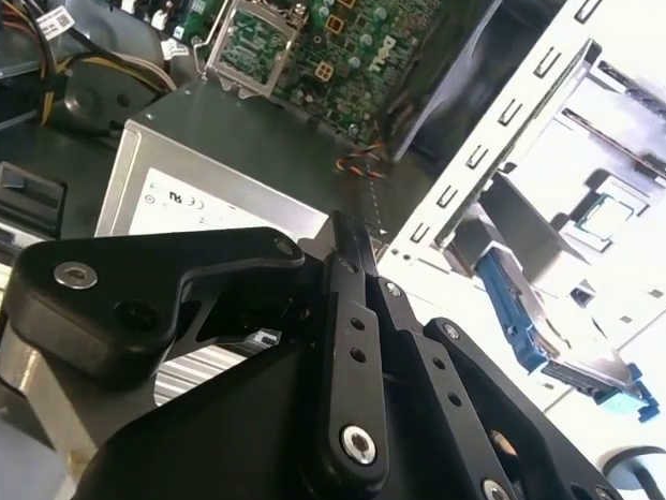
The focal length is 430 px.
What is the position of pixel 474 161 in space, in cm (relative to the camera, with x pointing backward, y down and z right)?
(-18.8, -3.9, 6.3)

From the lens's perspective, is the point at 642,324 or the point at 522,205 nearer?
the point at 522,205

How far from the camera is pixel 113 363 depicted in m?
0.064

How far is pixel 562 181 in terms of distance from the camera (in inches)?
14.47

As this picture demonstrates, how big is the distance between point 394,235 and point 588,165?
0.244 metres

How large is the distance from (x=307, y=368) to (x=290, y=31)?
0.278 metres

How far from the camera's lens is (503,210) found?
333 millimetres

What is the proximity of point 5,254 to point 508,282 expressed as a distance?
1.088 feet

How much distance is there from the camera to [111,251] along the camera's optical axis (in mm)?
81

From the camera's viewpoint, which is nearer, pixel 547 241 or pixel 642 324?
pixel 547 241

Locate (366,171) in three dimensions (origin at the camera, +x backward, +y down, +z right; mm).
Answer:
(-289, -54, 23)

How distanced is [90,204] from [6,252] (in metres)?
0.067

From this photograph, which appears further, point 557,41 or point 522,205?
point 522,205

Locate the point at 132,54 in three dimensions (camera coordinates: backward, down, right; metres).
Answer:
(-0.319, -0.150, -0.153)

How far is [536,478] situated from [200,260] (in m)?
0.079

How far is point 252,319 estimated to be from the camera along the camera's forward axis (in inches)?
4.21

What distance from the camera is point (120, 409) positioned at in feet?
0.214

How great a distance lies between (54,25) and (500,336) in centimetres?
48.8

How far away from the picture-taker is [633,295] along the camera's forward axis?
1.457 ft

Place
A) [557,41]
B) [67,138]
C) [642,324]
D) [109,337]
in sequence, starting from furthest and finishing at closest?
[642,324] → [67,138] → [557,41] → [109,337]

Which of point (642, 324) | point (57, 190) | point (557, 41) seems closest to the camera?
point (557, 41)

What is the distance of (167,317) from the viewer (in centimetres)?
7.2

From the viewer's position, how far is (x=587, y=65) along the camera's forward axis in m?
0.255
